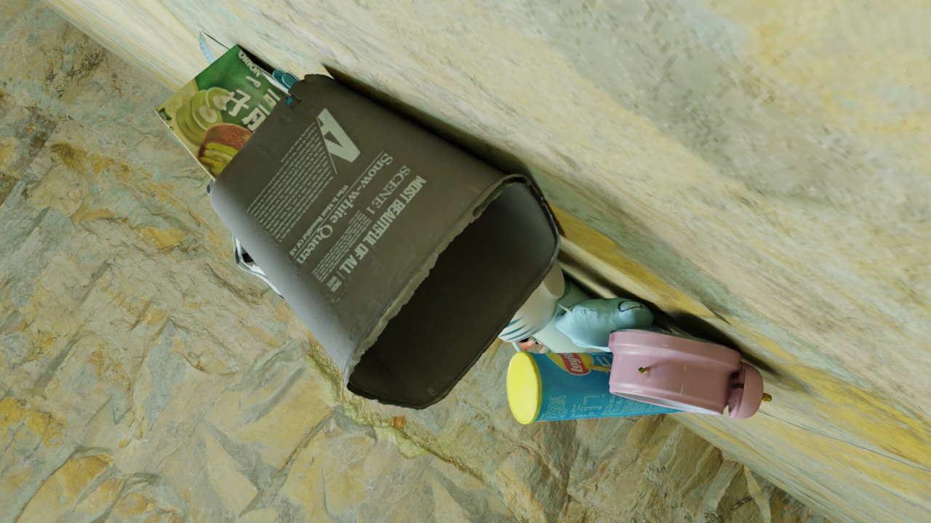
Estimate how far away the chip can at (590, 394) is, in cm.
69.4
